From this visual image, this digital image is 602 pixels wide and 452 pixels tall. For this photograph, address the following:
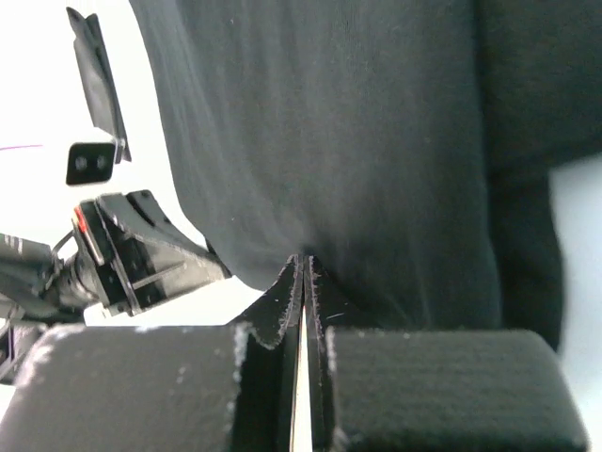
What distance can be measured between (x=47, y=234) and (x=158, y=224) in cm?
58.0

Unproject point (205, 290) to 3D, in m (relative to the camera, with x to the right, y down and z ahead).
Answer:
(-0.094, 0.049, 0.301)

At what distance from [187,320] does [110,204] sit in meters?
0.125

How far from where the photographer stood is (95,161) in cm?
30.0

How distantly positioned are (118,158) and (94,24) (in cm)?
34.8

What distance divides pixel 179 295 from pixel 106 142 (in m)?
0.150

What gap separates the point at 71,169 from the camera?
0.940ft

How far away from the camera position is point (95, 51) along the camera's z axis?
563 millimetres

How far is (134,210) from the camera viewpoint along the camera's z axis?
314mm

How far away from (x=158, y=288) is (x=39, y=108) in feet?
2.104

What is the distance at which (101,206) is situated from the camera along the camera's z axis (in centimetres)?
29.6

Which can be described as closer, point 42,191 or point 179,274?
point 179,274

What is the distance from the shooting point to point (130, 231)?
29.2 cm

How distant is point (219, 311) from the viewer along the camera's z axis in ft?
1.034

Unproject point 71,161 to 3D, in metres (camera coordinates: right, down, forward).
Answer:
(-0.205, -0.061, 0.284)

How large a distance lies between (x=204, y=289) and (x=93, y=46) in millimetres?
519

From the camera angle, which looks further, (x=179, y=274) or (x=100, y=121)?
(x=100, y=121)

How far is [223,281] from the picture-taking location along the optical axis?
0.297 metres

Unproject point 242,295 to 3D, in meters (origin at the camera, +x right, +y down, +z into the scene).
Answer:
(-0.062, 0.053, 0.301)

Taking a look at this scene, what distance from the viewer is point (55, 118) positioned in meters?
0.699
